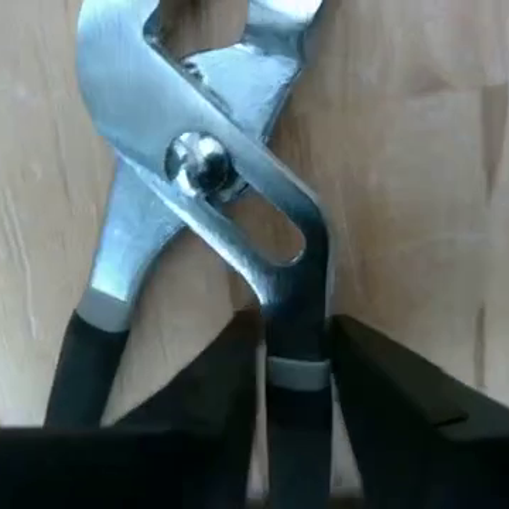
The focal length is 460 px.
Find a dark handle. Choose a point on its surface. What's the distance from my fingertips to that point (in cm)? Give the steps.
Where the fingertips would meet: pixel (298, 336), depth ≈ 10.9 cm
Dark handle: pixel (91, 345), depth ≈ 10.0 cm
Forward = object depth − fingertip depth = 10.0 − 10.9 = -0.9 cm
Right of the fingertips ≈ -4.6 cm
Down from the fingertips ≈ 0.1 cm
Straight-line distance = √(forward² + right² + down²) = √((-0.9)² + (-4.6)² + 0.1²) = 4.7 cm
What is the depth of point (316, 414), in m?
0.093
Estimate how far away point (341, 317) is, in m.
0.102
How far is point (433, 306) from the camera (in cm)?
10.2
